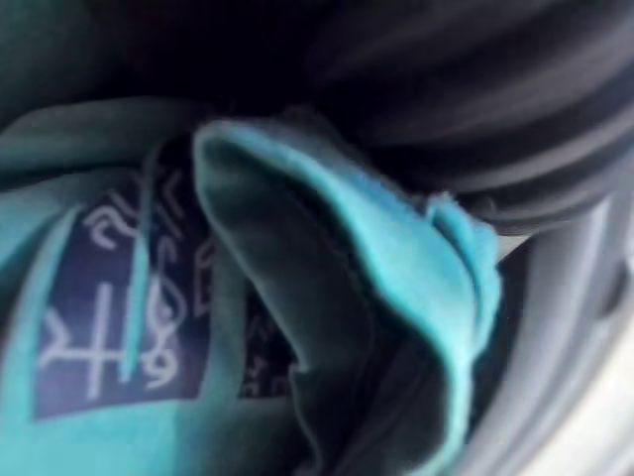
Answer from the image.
Q1. Point (60, 20) — depth?
A1. 3.0 inches

Q2. Point (600, 71) — depth?
A2. 1.8 inches

Q3. Point (163, 457) — depth?
A3. 2.6 inches

Q4. Point (191, 454) — depth?
A4. 2.7 inches

Q5. Point (38, 18) — depth?
A5. 2.9 inches

Q6. Point (607, 253) — depth?
A6. 3.8 inches

